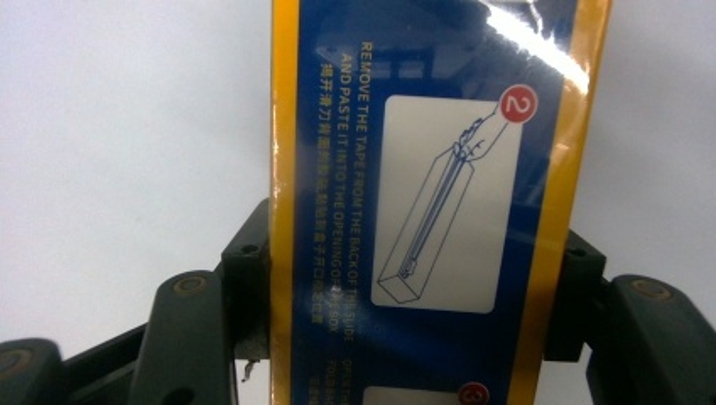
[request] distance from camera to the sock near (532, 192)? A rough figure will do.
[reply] This photo doesn't show any sock.
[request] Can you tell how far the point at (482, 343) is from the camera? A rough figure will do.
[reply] I'd estimate 74 mm.
